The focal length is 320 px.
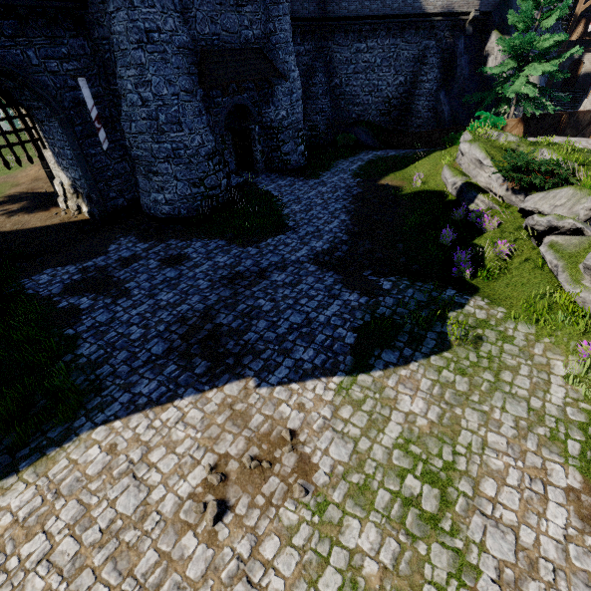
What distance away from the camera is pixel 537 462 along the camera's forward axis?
6.00m

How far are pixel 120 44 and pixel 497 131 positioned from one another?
17672 millimetres

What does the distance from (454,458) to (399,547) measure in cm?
193

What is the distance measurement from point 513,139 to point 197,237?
15284 mm

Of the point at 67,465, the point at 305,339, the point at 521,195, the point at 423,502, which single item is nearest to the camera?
the point at 423,502

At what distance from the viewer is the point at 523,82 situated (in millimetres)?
19352

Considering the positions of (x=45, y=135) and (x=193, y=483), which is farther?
(x=45, y=135)

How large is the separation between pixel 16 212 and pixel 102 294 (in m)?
12.1

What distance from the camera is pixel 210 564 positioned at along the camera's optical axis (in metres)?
4.97

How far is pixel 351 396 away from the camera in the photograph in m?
7.21

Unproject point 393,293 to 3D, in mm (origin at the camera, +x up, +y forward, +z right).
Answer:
(64, 10042, 3060)

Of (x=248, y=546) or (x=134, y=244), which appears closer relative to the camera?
(x=248, y=546)

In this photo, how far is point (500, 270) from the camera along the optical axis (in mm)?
11013

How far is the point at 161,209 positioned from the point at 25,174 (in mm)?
17643

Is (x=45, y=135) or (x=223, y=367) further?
(x=45, y=135)

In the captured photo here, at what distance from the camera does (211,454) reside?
627cm

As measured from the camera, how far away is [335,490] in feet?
18.8

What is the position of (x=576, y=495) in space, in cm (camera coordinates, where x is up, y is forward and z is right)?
(-345, 557, 484)

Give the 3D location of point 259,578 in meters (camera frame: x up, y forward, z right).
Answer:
(-4.25, 4.83, -0.54)

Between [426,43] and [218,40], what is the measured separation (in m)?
16.6

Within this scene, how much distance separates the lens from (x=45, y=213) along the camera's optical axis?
17.5 metres

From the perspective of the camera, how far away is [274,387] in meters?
7.44

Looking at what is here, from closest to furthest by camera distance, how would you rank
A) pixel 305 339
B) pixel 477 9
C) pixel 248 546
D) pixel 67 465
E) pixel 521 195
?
pixel 248 546 → pixel 67 465 → pixel 305 339 → pixel 521 195 → pixel 477 9
